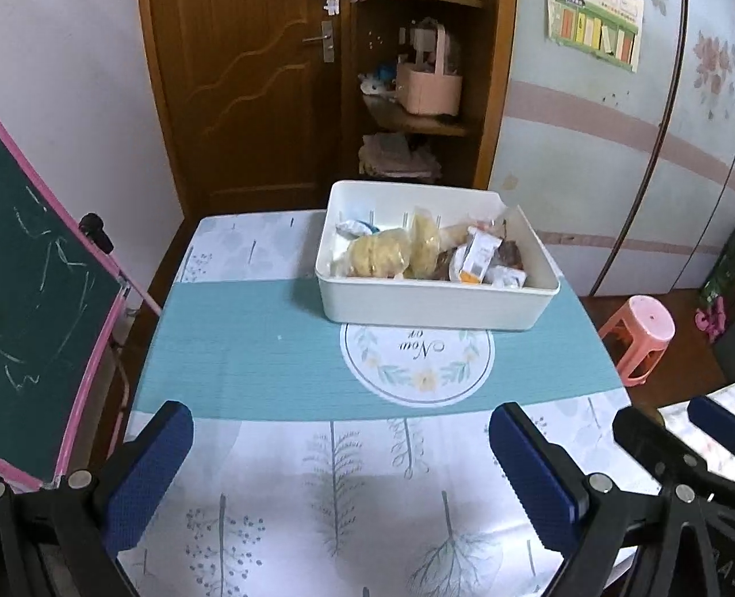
Prompt: Would pixel (119,282) be more than 27 cm from the camera in this shot? (Y/N)
Response: Y.

Prompt: Determine whether the white rectangular plastic bin located at (431,303) is positioned at a distance of less than 20 cm from the camera. (Y/N)
Response: N.

Prompt: Range to pixel (314,119)? In centimetres, please.
Response: 144.1 cm.

Prompt: What's the spatial distance between pixel (435,590) and pixel (119,282)? In centimetres, please.
Response: 81.1 cm.

